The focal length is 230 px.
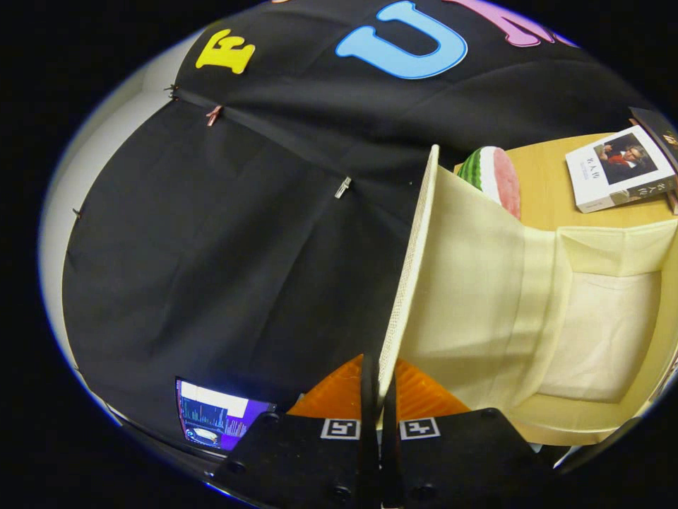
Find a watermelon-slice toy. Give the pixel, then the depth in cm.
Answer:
(497, 177), 38.6 cm

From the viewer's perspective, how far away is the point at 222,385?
74.9cm

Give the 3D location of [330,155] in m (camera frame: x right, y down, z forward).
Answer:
(-0.053, -0.479, 0.907)

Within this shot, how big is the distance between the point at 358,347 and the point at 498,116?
1.114 metres

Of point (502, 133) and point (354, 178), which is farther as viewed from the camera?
point (354, 178)

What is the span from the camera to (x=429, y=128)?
2.045ft

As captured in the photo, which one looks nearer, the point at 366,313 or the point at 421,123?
the point at 421,123

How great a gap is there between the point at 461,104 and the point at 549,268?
0.608 meters

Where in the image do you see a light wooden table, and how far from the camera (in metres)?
[546, 184], 0.364 metres

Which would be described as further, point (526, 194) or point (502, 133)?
point (502, 133)

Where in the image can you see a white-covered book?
(617,177)

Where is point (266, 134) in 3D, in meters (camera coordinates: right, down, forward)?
(-0.333, -0.580, 0.836)

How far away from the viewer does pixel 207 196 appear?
807mm

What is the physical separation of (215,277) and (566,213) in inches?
43.27

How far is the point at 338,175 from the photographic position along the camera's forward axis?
962 mm

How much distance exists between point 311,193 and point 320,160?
0.171m

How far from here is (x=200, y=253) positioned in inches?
31.51

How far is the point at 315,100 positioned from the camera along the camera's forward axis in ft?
2.119

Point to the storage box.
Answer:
(670, 332)

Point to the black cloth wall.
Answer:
[218,247]

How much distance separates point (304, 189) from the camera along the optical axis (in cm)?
92.8

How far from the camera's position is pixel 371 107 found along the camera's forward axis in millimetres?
627

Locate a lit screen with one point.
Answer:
(215, 417)
